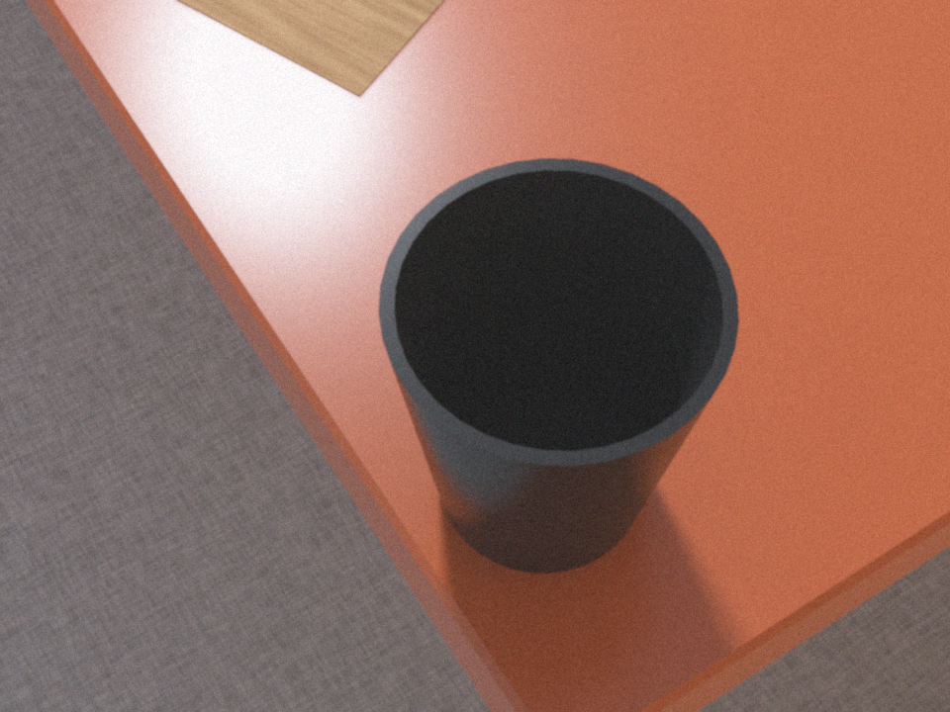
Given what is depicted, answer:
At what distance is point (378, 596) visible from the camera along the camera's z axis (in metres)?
1.06

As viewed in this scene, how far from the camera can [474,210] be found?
0.32 meters

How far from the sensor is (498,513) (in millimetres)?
319

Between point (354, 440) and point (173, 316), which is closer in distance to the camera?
point (354, 440)

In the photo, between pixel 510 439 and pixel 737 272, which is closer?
pixel 510 439

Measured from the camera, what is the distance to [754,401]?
1.241 ft

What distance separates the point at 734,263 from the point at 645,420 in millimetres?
65

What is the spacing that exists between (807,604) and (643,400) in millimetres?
59

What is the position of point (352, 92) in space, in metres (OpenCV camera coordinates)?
(-0.033, -0.071, 0.424)

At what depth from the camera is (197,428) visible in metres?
1.12

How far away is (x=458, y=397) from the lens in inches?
14.14

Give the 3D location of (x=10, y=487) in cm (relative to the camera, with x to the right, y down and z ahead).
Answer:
(-32.5, 9.2, 109.6)

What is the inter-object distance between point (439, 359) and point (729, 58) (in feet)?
0.48

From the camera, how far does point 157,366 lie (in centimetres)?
114.5

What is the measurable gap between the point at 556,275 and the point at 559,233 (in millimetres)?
14

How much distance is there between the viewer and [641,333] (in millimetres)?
341

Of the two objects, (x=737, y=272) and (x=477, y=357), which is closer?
(x=477, y=357)
